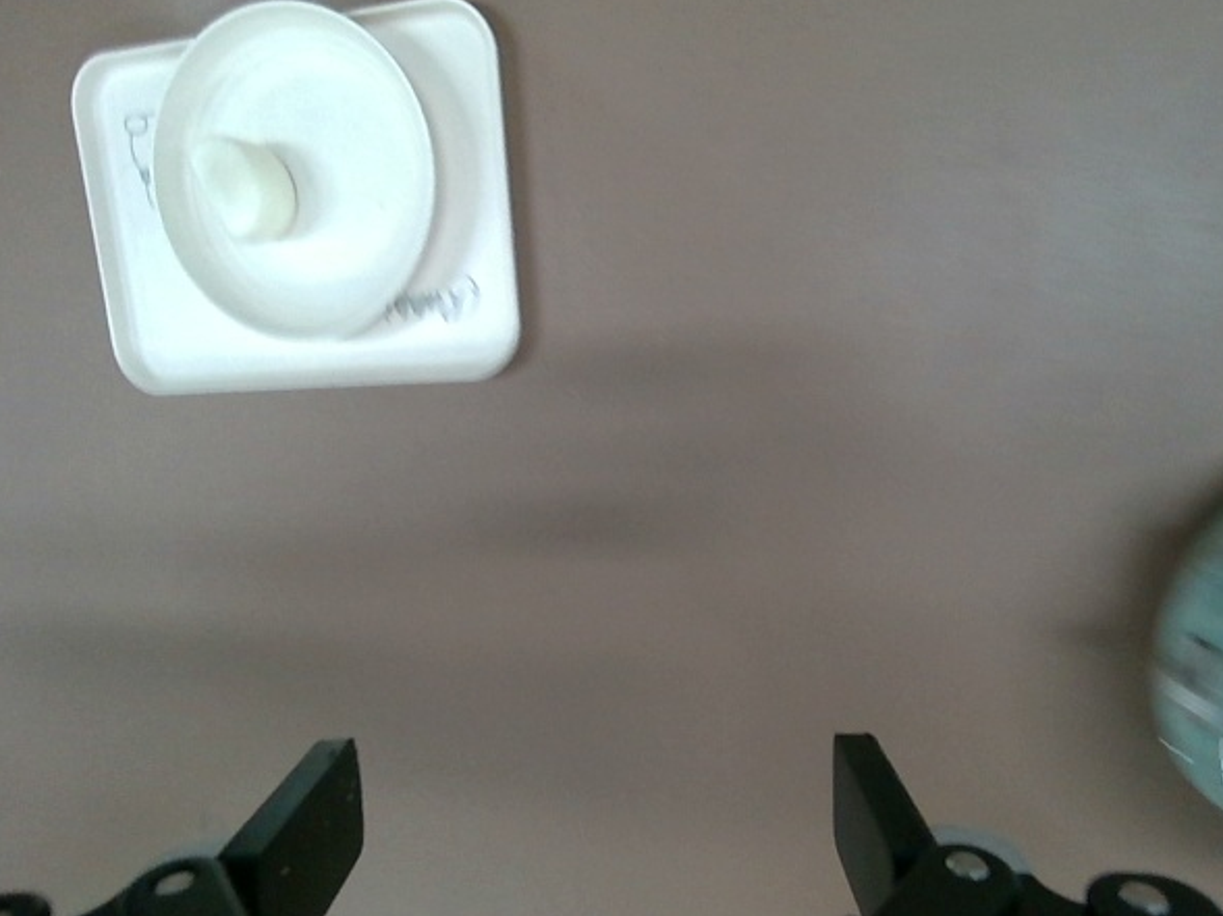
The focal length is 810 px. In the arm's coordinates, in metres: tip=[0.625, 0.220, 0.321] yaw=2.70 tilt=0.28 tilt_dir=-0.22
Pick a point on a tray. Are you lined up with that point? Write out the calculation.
Tray: at (466, 310)
Spot straight below the gripper: (775, 464)
Error right in the picture ≈ -0.190 m
Error up in the picture ≈ 0.091 m
Picture right, in the arm's axes = (cos(yaw), sin(yaw)) = (cos(2.70), sin(2.70)) = (-0.904, 0.427)
Picture up, in the arm's axes = (-sin(yaw), cos(yaw)) = (-0.427, -0.904)
Move = error right × picture right + error up × picture up = -0.190 × (-0.904, 0.427) + 0.091 × (-0.427, -0.904) = (0.133, -0.163) m
New position = tip + move = (0.625, 0.220) + (0.133, -0.163) = (0.758, 0.057) m
Distance to move = √(0.133² + (-0.163)²) = 0.210 m
Lined up (within 0.02 m)? 0.210 ≥ 0.02, so no
